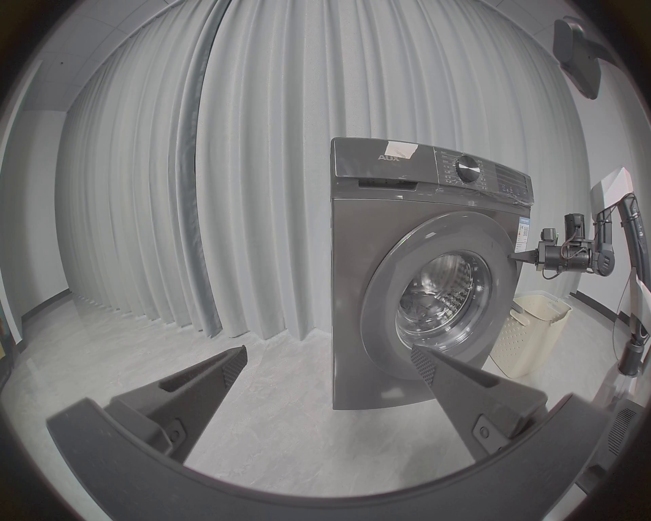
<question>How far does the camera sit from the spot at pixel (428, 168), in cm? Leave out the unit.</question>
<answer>29.7</answer>
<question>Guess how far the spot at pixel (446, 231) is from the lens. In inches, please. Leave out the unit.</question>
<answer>13.4</answer>
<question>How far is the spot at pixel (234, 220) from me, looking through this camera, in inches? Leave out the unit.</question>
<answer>30.6</answer>
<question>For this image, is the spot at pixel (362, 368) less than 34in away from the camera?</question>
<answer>Yes.</answer>
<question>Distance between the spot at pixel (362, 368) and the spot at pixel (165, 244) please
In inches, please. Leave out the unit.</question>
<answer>45.4</answer>
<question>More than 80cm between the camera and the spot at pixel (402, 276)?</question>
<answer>No.</answer>
